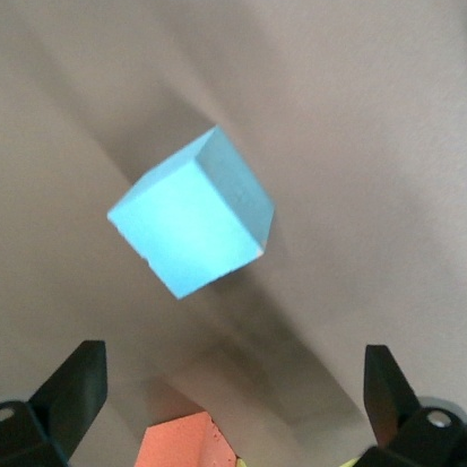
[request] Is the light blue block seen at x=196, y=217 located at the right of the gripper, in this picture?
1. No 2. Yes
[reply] 1.
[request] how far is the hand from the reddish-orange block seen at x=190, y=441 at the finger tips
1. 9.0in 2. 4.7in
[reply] 1.
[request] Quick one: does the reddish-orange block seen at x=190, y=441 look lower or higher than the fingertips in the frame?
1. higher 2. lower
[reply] 2.
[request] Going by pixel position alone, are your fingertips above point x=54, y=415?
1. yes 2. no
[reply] 1.
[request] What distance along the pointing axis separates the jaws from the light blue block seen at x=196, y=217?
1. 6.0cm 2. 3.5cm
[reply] 1.
